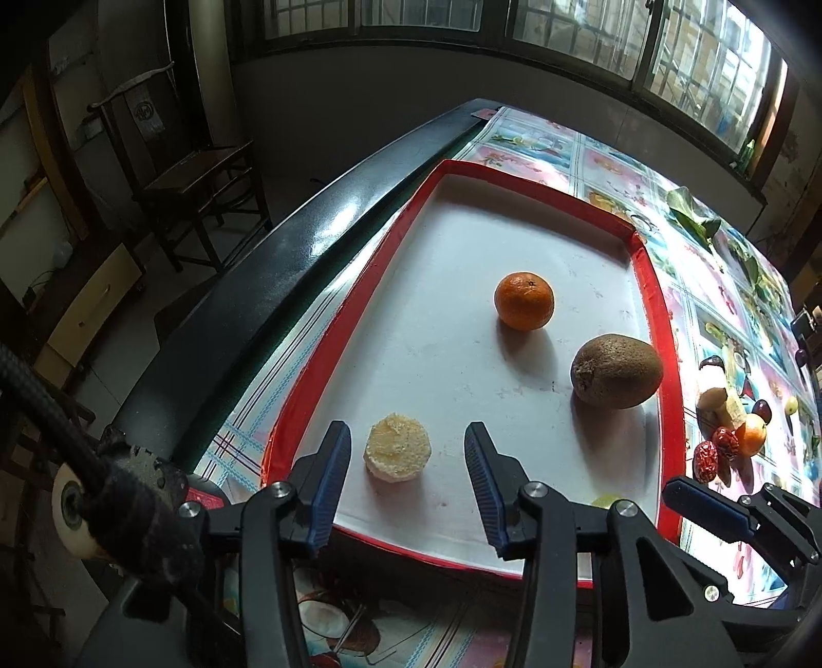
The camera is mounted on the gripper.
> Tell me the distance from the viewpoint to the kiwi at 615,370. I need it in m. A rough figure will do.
About 0.13m.
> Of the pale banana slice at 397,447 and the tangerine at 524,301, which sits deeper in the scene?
My answer is the tangerine.
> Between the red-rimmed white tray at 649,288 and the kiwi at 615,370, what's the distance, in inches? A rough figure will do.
That's roughly 5in.
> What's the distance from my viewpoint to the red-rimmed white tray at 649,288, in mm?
Estimated at 196mm.
